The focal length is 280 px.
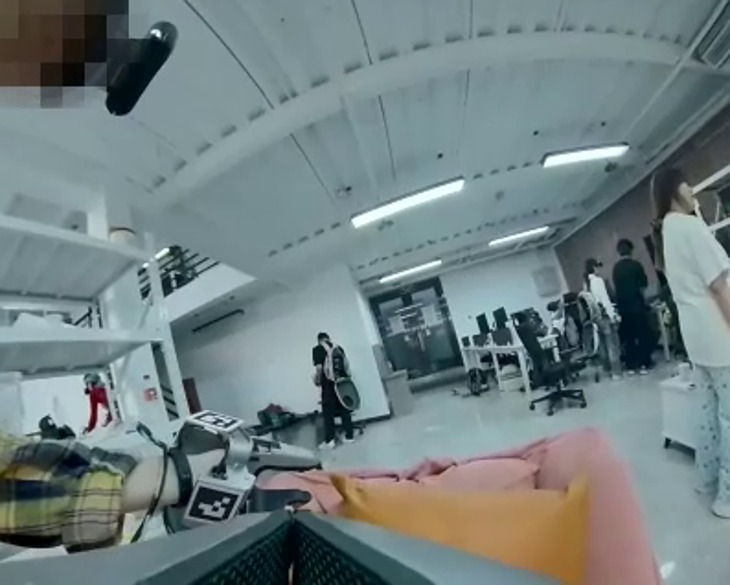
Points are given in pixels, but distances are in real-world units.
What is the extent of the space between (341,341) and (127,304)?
3.670m

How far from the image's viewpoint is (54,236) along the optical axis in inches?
27.05

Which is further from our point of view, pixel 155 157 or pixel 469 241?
pixel 469 241

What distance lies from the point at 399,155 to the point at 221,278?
3003 mm

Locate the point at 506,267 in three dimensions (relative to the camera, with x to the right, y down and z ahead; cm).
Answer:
(281.1, -57.7, 569.9)

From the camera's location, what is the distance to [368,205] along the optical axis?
367.5cm

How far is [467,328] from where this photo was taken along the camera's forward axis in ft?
17.970

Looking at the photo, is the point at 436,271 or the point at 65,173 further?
the point at 436,271

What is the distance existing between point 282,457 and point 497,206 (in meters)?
5.249

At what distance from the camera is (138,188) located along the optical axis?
187.0cm

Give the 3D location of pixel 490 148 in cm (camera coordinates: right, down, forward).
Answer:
(143.0, -165.2, 318.7)

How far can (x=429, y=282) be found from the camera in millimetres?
5656

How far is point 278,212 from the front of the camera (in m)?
3.139

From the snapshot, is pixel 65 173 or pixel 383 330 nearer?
pixel 65 173

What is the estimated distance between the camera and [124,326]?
124.3 centimetres

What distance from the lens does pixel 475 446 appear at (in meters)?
2.529

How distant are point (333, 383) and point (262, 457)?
3394 millimetres

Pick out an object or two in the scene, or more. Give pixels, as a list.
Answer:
- seat (554, 374)
- cushion (479, 528)
